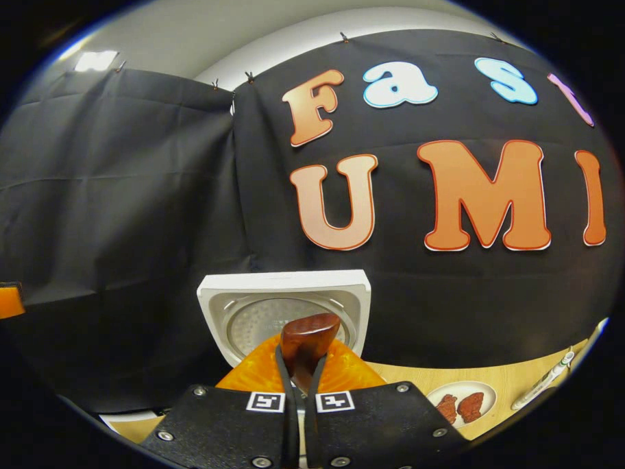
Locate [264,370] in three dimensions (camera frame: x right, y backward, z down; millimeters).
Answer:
(-21, -82, 73)

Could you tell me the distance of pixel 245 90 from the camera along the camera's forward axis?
840 mm

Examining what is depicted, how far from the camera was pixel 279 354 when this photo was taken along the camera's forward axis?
9.5 cm

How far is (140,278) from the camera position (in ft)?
1.660

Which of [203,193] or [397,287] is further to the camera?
[203,193]

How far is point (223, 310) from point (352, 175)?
520 millimetres

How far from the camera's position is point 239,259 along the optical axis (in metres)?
0.850

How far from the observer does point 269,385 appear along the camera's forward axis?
71mm

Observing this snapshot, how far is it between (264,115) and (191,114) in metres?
0.321

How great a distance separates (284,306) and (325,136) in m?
0.603

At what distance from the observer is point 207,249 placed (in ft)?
2.417

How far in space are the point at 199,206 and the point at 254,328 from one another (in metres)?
0.627

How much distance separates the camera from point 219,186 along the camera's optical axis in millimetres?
808

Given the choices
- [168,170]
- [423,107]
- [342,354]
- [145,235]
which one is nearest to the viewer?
[342,354]

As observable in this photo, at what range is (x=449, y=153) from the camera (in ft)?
1.444

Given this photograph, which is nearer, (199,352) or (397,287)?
(397,287)

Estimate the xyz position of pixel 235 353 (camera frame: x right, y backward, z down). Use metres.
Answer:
(-0.117, -0.280, 0.212)

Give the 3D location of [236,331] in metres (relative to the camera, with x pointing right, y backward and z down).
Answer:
(-0.106, -0.268, 0.156)

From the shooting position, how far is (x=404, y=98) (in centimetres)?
47.7

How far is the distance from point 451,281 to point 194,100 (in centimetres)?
122.0

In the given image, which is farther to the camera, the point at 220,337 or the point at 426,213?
the point at 426,213

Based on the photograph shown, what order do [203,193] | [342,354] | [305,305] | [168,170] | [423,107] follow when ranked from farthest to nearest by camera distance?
[203,193] > [168,170] > [423,107] > [305,305] > [342,354]

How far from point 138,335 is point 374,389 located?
0.756 meters
